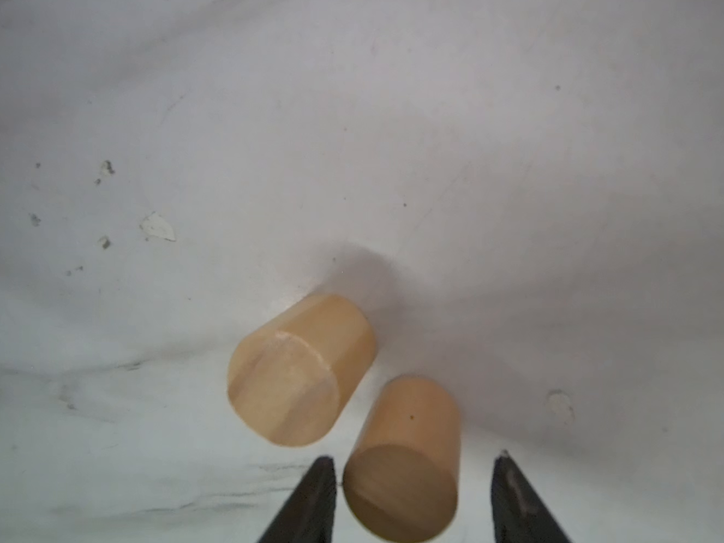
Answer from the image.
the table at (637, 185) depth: 8cm.
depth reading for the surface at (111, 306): 15cm.
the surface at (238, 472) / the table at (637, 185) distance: 16cm.
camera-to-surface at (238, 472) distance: 15cm.
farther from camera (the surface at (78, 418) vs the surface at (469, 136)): The surface at (78, 418).
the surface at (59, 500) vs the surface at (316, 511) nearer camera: The surface at (316, 511).
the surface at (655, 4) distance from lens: 7cm.
